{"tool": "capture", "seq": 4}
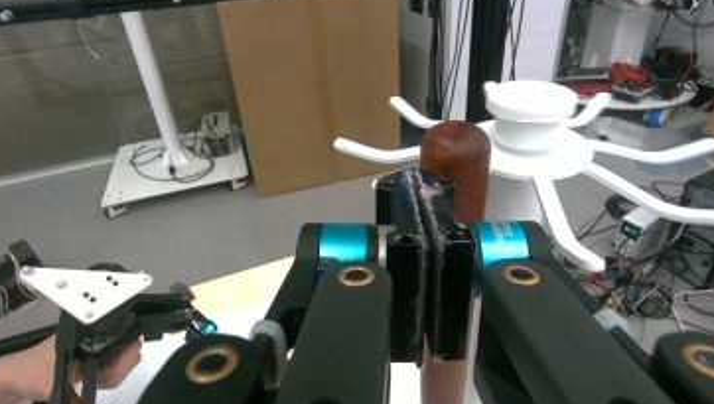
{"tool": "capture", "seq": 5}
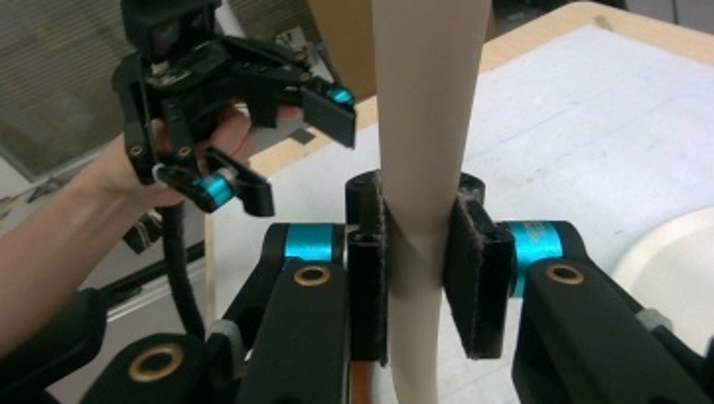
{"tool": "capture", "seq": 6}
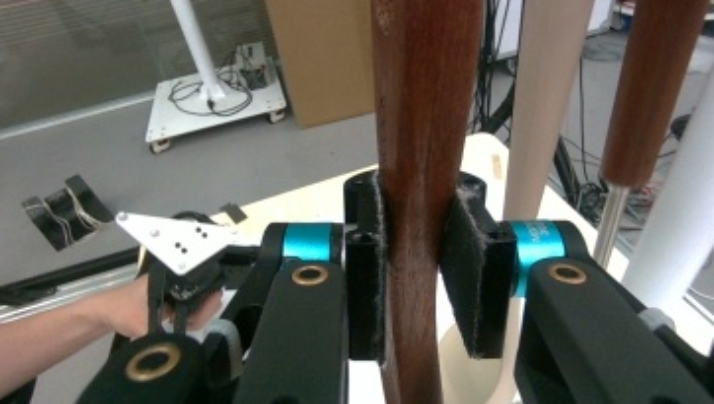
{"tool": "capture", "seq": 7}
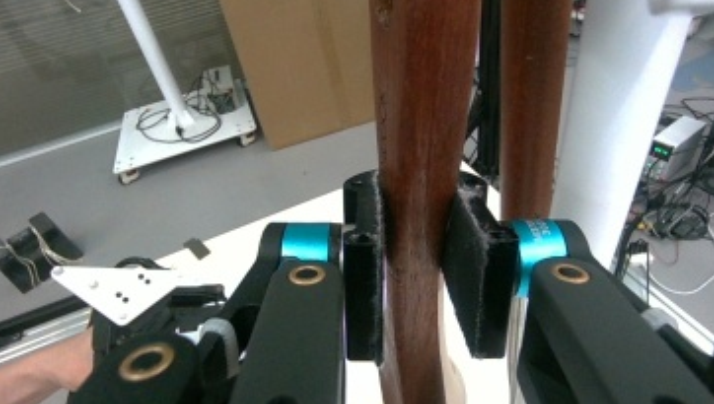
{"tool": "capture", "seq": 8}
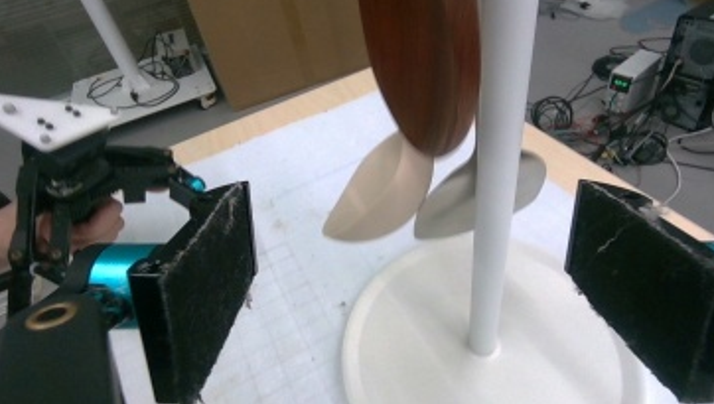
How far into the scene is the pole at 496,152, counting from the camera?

approx. 0.18 m

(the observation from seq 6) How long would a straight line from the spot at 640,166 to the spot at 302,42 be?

approx. 1.78 m

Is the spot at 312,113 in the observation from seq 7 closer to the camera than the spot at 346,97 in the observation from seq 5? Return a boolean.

false

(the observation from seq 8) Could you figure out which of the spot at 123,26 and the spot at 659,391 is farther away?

the spot at 123,26

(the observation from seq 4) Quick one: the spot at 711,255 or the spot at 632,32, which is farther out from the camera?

the spot at 632,32

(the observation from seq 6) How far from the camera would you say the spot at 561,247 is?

approx. 0.08 m

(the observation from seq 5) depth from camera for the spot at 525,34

approx. 0.57 m

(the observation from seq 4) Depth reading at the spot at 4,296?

approx. 1.53 m

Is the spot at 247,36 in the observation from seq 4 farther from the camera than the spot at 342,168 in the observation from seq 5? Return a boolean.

true

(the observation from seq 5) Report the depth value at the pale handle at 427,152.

approx. 0.07 m

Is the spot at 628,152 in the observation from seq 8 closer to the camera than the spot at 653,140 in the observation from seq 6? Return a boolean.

false

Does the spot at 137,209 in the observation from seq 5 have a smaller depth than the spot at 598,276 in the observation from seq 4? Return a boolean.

true

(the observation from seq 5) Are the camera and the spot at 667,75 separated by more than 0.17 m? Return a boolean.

true

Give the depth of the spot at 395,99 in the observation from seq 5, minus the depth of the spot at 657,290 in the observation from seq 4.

-1.31 m

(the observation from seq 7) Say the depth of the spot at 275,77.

approx. 1.81 m

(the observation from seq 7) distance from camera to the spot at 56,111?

approx. 2.33 m

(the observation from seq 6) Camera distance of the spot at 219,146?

approx. 2.00 m

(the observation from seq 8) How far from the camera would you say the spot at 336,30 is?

approx. 1.90 m

